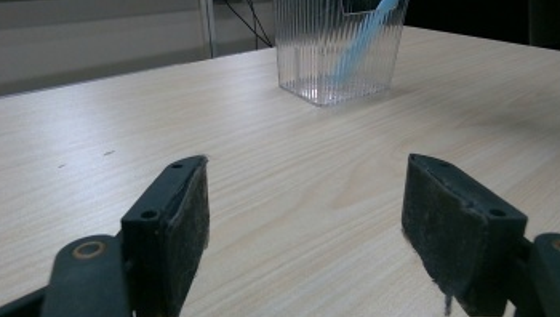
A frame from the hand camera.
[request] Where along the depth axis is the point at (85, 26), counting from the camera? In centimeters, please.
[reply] The point at (85, 26) sits about 130.4cm away.
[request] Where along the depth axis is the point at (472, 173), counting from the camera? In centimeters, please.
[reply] The point at (472, 173) sits about 23.9cm away.
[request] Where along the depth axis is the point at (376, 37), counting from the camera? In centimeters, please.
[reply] The point at (376, 37) sits about 32.8cm away.
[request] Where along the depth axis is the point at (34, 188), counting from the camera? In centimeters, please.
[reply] The point at (34, 188) sits about 22.6cm away.
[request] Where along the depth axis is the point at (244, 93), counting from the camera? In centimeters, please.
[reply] The point at (244, 93) sits about 37.2cm away.
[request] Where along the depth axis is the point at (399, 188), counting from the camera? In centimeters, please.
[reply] The point at (399, 188) sits about 22.4cm away.
